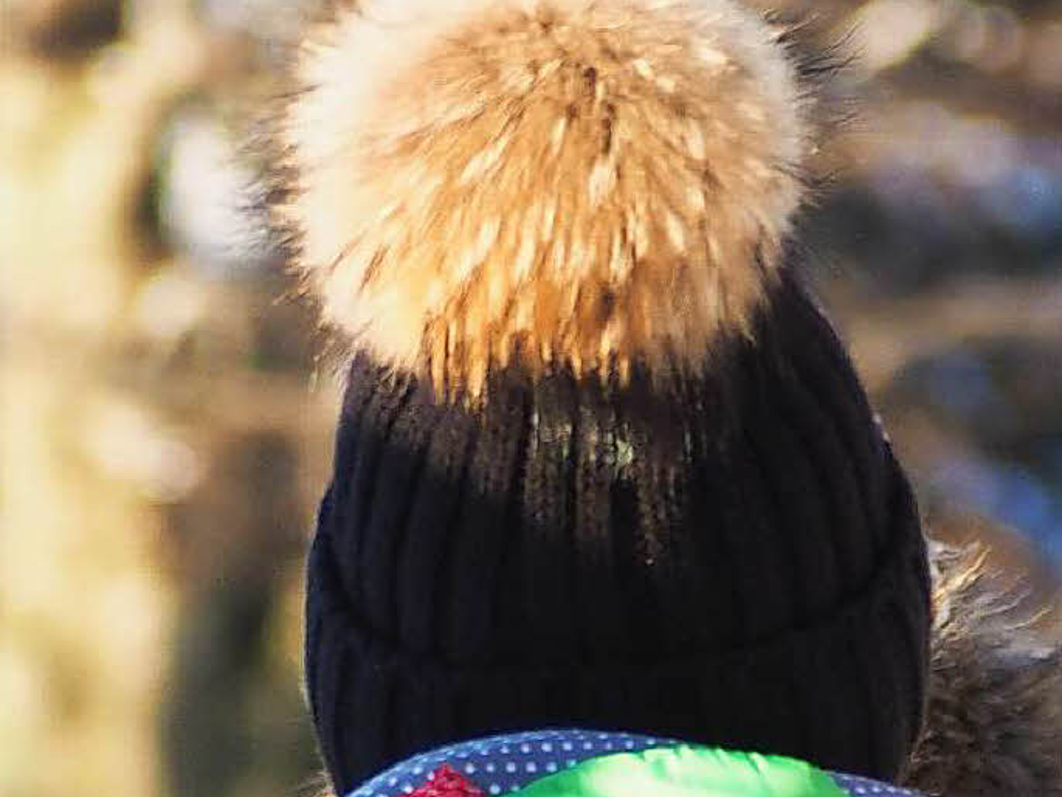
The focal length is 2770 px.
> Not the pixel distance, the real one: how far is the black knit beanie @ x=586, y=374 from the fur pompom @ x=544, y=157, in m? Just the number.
0.064
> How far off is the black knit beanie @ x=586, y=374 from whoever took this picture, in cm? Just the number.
78.7
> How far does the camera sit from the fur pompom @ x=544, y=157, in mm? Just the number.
762
